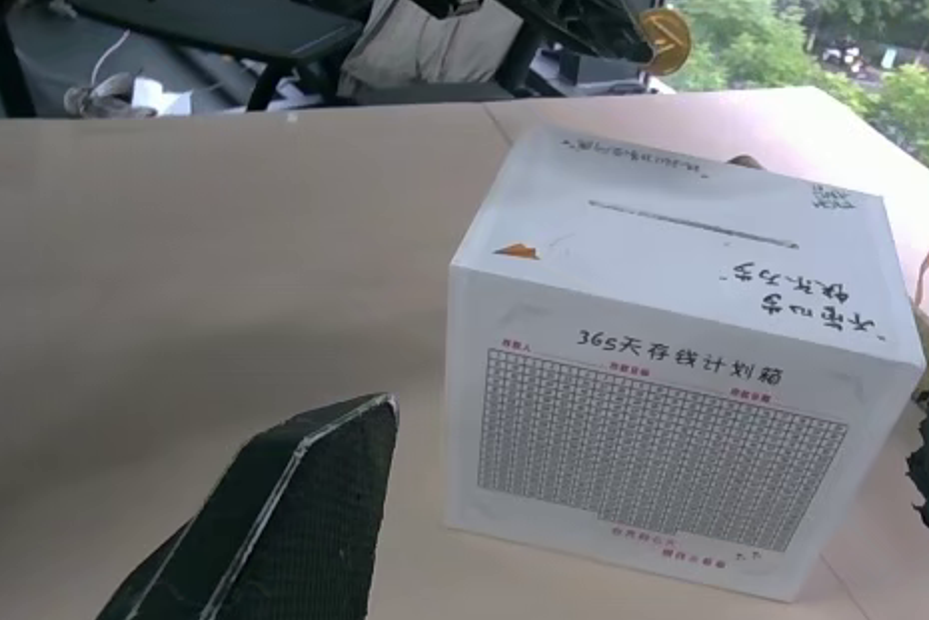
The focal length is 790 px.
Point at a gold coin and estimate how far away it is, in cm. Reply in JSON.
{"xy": [664, 29], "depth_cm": 33.5}
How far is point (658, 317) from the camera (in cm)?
27.8
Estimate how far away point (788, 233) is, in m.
0.32
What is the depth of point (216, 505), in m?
0.07
